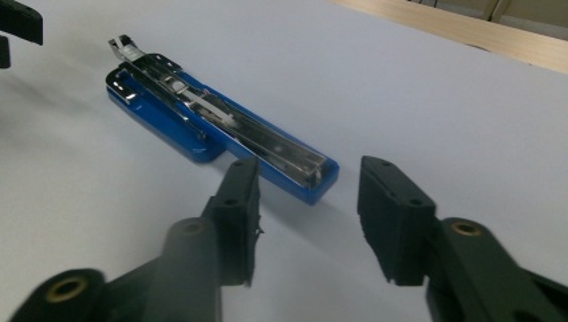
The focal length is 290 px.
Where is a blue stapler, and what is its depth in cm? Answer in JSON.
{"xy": [205, 125], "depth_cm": 18.1}
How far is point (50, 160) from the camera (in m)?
0.21
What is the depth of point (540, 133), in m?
0.20
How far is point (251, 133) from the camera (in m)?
0.17
